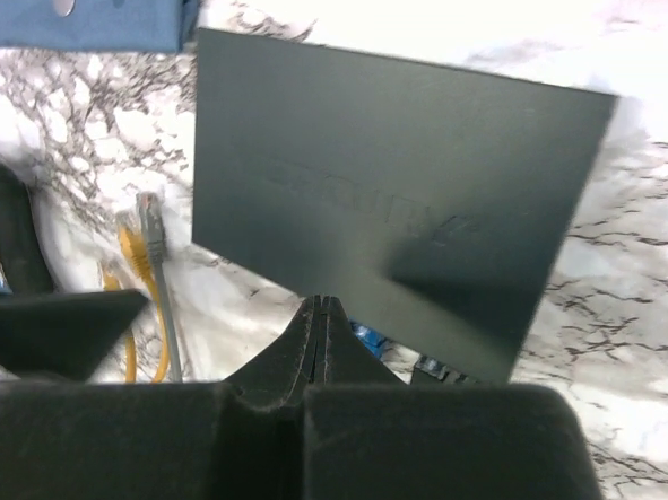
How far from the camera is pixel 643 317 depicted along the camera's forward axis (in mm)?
142

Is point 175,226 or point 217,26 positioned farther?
point 175,226

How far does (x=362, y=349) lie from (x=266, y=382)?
0.026 m

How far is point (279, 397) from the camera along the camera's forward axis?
7.0 cm

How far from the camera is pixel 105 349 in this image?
21.6 centimetres

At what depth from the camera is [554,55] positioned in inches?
5.40

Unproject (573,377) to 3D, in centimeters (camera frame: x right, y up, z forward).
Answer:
(8.8, -4.7, 16.0)

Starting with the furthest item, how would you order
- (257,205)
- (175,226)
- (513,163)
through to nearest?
(175,226) → (257,205) → (513,163)

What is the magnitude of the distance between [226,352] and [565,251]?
199 mm

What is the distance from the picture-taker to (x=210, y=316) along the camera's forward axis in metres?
0.270

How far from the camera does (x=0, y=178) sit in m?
0.322

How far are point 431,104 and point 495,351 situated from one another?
8.4cm

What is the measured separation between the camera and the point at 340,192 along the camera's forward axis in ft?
0.541

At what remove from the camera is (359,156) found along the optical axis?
0.512 feet

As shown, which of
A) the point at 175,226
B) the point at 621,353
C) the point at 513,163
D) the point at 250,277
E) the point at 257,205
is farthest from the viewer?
the point at 175,226

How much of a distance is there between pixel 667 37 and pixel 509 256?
0.074 m

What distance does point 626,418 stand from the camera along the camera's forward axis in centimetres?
15.3

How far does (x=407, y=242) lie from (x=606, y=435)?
0.102 meters

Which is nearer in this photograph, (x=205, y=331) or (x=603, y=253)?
(x=603, y=253)

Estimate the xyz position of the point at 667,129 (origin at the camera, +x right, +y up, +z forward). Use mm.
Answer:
(97, 35, 126)

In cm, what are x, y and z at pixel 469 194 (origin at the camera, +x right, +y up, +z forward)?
(4.2, 1.7, 13.8)

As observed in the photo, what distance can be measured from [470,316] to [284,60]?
0.373 ft

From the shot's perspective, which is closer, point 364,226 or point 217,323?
point 364,226
